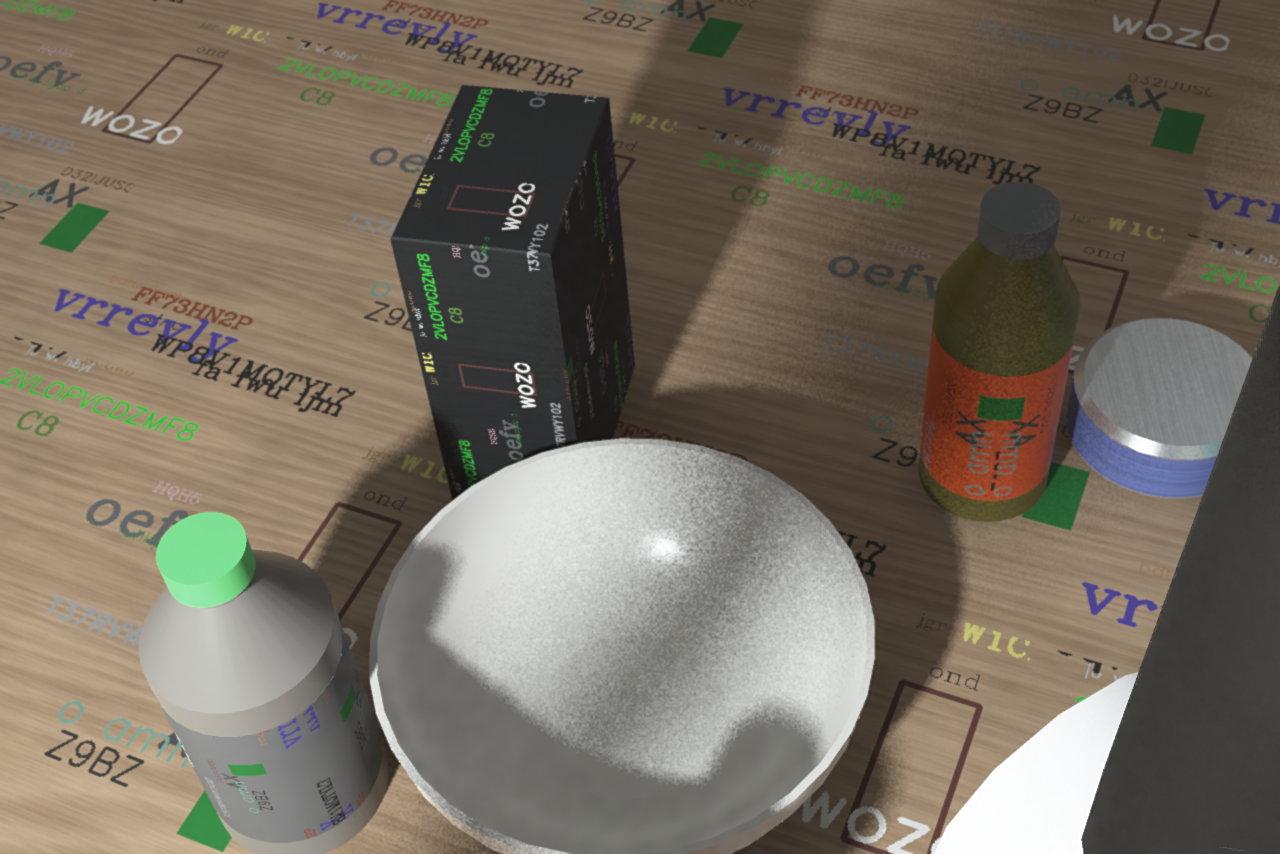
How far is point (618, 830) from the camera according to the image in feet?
2.096

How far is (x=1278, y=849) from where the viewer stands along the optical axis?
36.4cm

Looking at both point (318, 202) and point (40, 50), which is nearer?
point (318, 202)

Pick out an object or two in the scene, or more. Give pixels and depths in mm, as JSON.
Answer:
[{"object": "can", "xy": [1155, 404], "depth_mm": 726}, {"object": "box", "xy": [517, 279], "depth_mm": 639}]

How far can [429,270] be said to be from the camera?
646 mm

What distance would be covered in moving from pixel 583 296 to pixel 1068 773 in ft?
1.005

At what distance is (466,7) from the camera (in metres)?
1.016

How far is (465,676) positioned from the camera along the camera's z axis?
67.8cm

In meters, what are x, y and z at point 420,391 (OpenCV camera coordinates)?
(-0.107, -0.017, 0.807)

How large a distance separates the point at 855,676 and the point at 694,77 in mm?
443

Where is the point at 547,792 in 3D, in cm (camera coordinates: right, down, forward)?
(-3.6, 14.4, 65.3)

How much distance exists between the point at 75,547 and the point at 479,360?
222 mm

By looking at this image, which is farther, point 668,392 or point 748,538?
point 668,392

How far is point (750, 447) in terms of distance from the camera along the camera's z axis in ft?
2.528

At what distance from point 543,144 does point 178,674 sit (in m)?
0.253

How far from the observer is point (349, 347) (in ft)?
2.723

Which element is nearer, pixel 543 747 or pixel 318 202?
pixel 543 747

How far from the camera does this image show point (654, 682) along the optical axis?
685 millimetres
